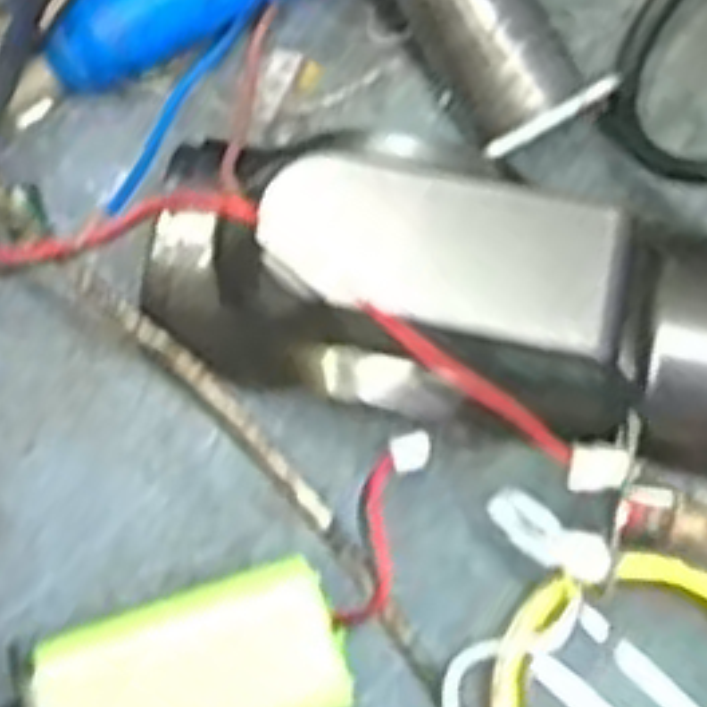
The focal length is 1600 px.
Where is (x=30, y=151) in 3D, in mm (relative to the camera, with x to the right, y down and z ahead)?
(-82, -51, 399)

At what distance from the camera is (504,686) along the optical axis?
1.233ft

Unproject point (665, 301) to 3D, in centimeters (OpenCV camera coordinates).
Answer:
(7.0, -1.2, 37.4)

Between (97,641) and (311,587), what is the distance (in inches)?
1.98

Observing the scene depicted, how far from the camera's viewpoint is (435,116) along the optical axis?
0.41 m

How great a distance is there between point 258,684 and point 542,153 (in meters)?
0.15

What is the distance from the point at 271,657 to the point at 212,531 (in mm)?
36

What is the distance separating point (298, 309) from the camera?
366 mm

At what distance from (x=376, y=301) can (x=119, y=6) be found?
10.7 centimetres

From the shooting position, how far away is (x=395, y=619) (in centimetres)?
38.6

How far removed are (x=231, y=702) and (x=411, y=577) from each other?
54 millimetres

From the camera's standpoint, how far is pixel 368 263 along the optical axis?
342mm

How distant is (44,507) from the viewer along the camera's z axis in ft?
1.27

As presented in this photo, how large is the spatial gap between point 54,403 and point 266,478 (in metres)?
0.06

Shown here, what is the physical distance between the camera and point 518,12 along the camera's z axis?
0.39 metres

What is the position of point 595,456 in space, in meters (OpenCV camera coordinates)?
(0.052, 0.022, 0.355)

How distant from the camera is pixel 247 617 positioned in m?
0.37

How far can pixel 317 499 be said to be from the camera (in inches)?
15.17
